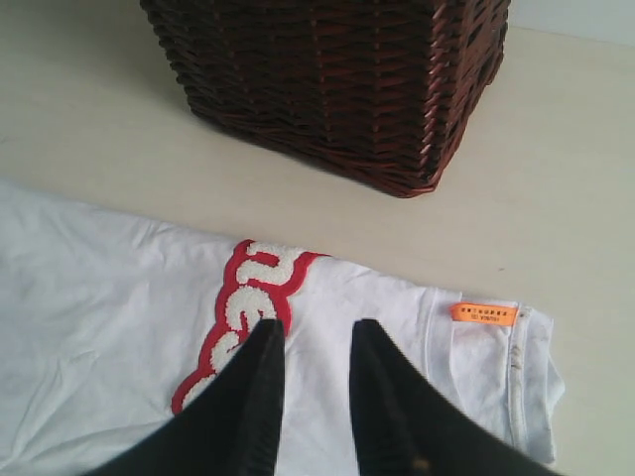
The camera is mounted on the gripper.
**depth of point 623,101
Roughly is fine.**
I'd say 49 cm.

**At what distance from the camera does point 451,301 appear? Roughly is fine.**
39 cm from the camera.

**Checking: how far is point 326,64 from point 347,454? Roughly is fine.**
It comes to 28 cm.

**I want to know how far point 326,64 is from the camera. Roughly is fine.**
It's 36 cm away.

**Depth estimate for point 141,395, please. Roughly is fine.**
That's 38 cm.

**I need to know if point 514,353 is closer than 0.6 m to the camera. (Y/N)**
Y

